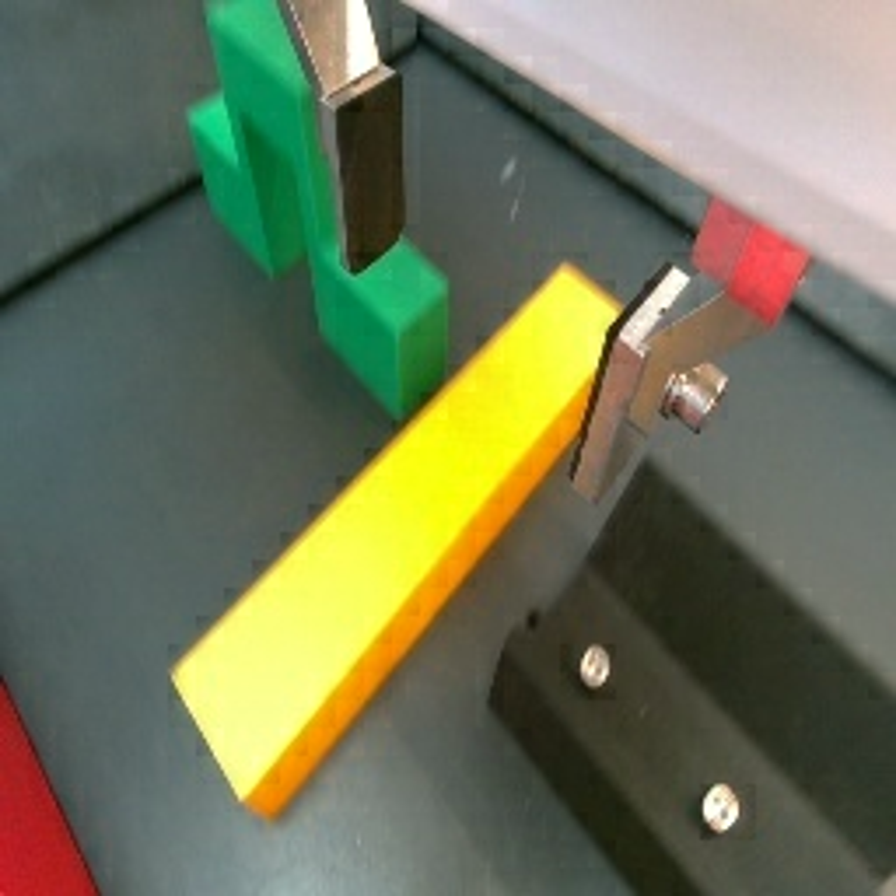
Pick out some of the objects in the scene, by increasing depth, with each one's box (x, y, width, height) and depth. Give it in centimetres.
- red object: [693, 200, 115, 126]; 9.1 cm
- yellow rectangular block: [172, 266, 448, 550]; 16.8 cm
- black metal bracket: [490, 469, 406, 427]; 19.3 cm
- green block: [189, 0, 259, 420]; 25.8 cm

